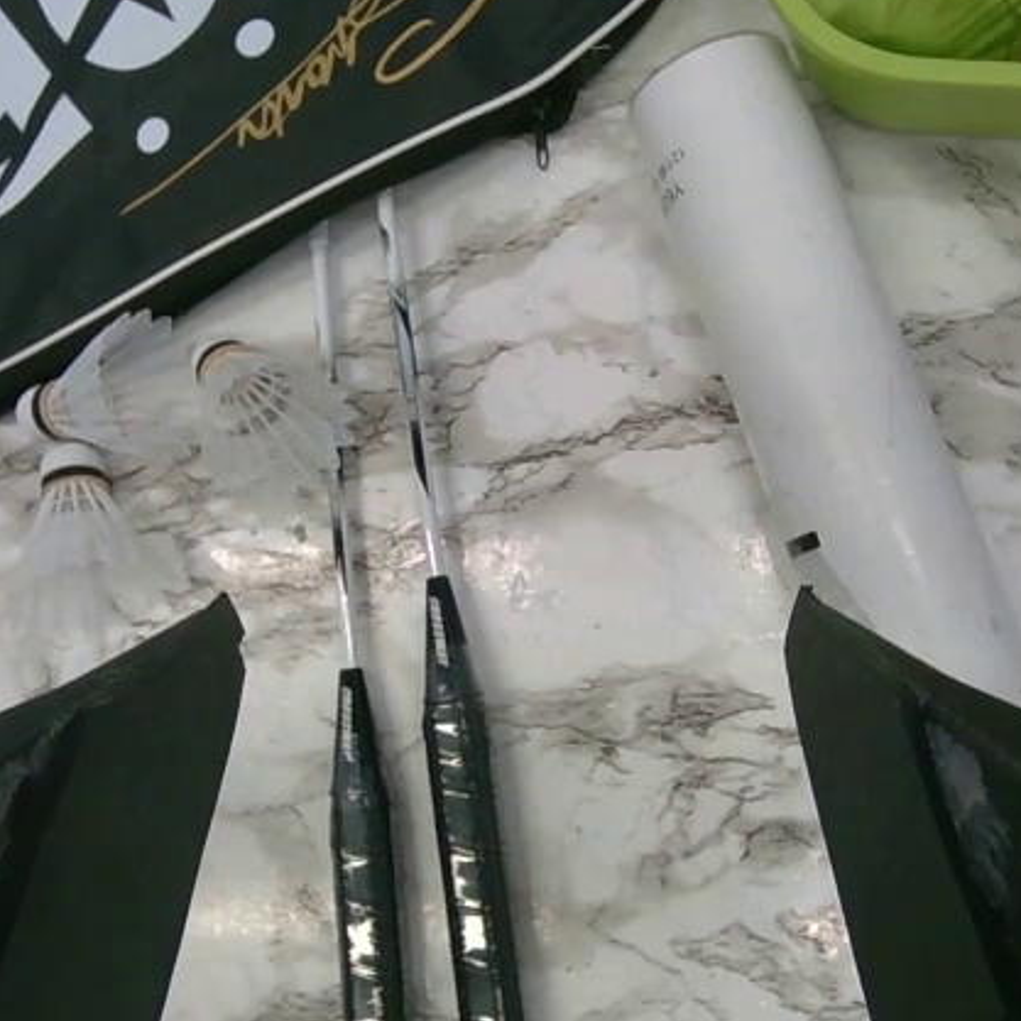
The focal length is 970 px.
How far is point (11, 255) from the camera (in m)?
0.432
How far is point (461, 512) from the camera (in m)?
0.404
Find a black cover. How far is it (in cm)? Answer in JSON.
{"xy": [165, 86], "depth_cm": 42.5}
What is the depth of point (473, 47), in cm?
39.4
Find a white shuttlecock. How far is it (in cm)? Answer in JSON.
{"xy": [116, 395], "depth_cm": 42.7}
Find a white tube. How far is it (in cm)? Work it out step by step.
Position in the image: (855, 468)
Edges: (740, 419), (908, 353)
Size in the image = √((908 − 740)² + (419 − 353)²) = 180 px
True size ≈ 6.3 cm
Distance = focal length × true size / size in the image = 970 × 6.3 / 180 = 34.0 cm
